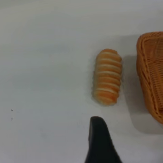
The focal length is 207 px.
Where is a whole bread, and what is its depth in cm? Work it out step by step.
Position in the image: (108, 77)
Opposite edges: (93, 75), (121, 78)
Size in the image = sqrt((121 - 93)^2 + (78 - 75)^2) = 28 px
Actual size ≈ 6.6 cm
Depth = focal length * actual size / size in the image = 207 * 6.6 / 28 = 48.8 cm
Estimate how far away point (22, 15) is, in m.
0.611
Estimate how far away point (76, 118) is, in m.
0.492
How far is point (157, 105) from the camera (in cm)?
42.0
